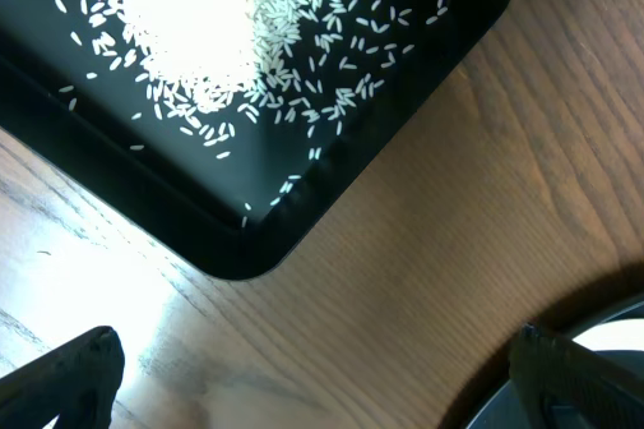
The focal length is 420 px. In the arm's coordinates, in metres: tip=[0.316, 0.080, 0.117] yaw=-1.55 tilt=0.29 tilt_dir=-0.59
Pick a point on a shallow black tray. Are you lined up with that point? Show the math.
Shallow black tray: at (163, 185)
Spot straight below the gripper: (278, 221)
Error right in the picture ≈ -0.054 m
Error up in the picture ≈ 0.015 m
Picture right, in the arm's axes = (cos(yaw), sin(yaw)) = (cos(-1.55), sin(-1.55)) = (0.021, -1.000)
Picture up, in the arm's axes = (-sin(yaw), cos(yaw)) = (1.000, 0.021)
Move = error right × picture right + error up × picture up = -0.054 × (0.021, -1.000) + 0.015 × (1.000, 0.021) = (0.014, 0.054) m
New position = tip + move = (0.316, 0.080) + (0.014, 0.054) = (0.330, 0.134) m
Distance to move = √(0.014² + 0.054²) = 0.056 m
Lined up (within 0.02 m)? 0.056 ≥ 0.02, so no
